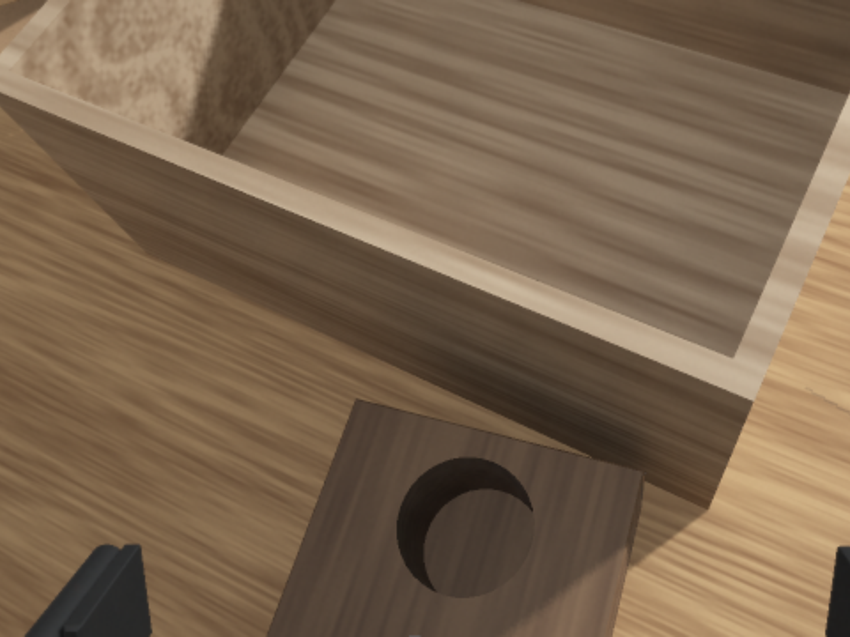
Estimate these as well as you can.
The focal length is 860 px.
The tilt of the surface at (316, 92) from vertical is 90°.
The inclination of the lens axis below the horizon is 62°.
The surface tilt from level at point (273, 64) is 89°.
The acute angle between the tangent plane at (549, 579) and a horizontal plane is 0°.
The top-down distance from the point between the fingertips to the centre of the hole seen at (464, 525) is 2.2 centimetres.
